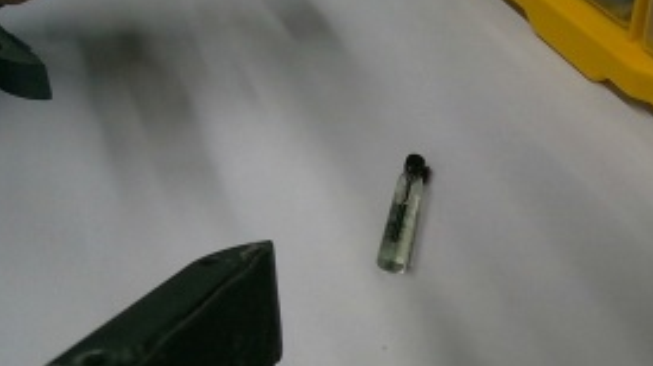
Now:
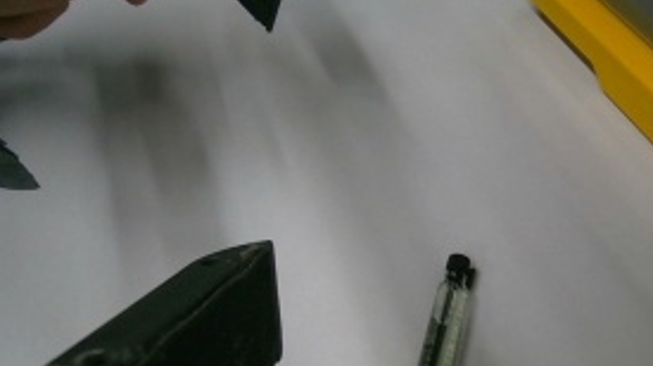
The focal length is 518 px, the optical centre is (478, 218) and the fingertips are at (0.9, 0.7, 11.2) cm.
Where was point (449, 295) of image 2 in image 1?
[409, 185]
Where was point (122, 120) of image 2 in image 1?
[109, 78]
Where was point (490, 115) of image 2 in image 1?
[440, 57]
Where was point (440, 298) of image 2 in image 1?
[401, 187]
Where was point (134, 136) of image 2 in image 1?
[122, 91]
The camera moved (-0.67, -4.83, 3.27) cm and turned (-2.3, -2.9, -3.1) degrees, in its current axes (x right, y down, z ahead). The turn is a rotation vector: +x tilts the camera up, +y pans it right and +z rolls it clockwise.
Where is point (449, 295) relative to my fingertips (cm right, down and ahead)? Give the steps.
Same point in image 1: (409, 185)
Lens distortion: small
Without the rotation = (409, 185) rotated by (2.3, 2.9, 3.1) degrees = (438, 161)
Shift in y = 161 - 295 = -134 px
Pixels from centre = 161 - 218 = -57 px
Depth = (focal length * move down - pixels from centre * move ahead) / shift = (518 * (-4.83) - (-57) * 3.27) / (-134) = (-2501.94 - (-186.39)) / (-134) = -2315.55 / (-134) = 17.3 cm
Right of the camera = (x - centre x) * depth / focal length = (449 - 478) * 17.3 / 518 = -1.0 cm
Down from the camera = (y - centre y) * depth / focal length = (295 - 218) * 17.3 / 518 = 2.6 cm
Offset = (right, down, depth) - fingertips = (-1.0, 2.6, 17.3) - (0.9, 0.7, 11.2) = (-1.9, 1.9, 6.1) cm
Would the fingertips close on that exact spot? no
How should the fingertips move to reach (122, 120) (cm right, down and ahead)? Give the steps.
Same point in image 1: (109, 78)
Lens distortion: small
Without the rotation = (109, 78) rotated by (2.3, 2.9, 3.1) degrees = (151, 42)
Shift in y = 42 - 120 = -78 px
Pixels from centre = 42 - 218 = -176 px
Depth = (focal length * move down - pixels from centre * move ahead) / shift = (518 * (-4.83) - (-176) * 3.27) / (-78) = (-2501.94 - (-575.52)) / (-78) = -1926.42 / (-78) = 24.7 cm
Right of the camera ≈ -17.2 cm
Down from the camera ≈ -4.7 cm
Offset = (right, down, depth) - fingertips = (-17.2, -4.7, 24.7) - (0.9, 0.7, 11.2) = (-18.1, -5.4, 13.5) cm
Would the fingertips close on that exact spot? no
